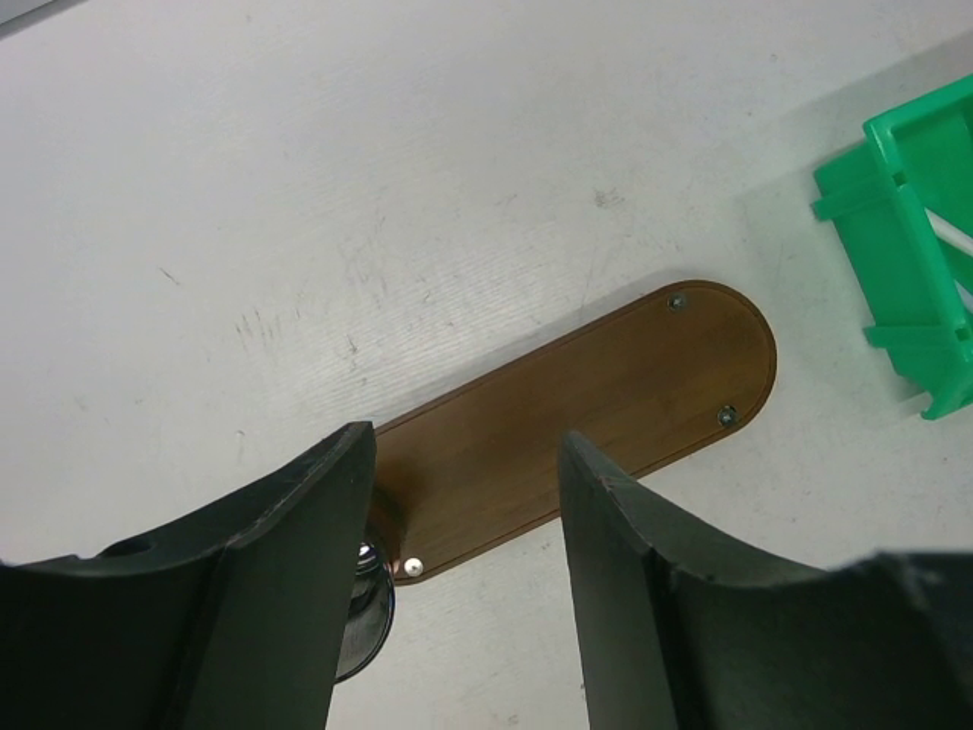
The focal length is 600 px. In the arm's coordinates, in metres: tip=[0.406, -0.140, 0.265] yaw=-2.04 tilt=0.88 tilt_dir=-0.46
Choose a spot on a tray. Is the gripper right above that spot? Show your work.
Tray: pixel (593, 403)
Spot straight below the gripper: (485, 397)
Error right in the image ≈ 0.067 m
Error up in the image ≈ -0.003 m
Image right, in the arm's axes = (cos(yaw), sin(yaw)) = (cos(-2.04), sin(-2.04)) = (-0.452, -0.892)
Image up, in the arm's axes = (-sin(yaw), cos(yaw)) = (0.892, -0.452)
Move = error right × image right + error up × image up = 0.067 × (-0.452, -0.892) + (-0.003) × (0.892, -0.452) = (-0.033, -0.058) m
Goal = tip + move = (0.406, -0.140) + (-0.033, -0.058) = (0.373, -0.198) m
Distance to move = √((-0.033)² + (-0.058)²) = 0.067 m
Lined up (within 0.02 m)? 0.067 ≥ 0.02, so no
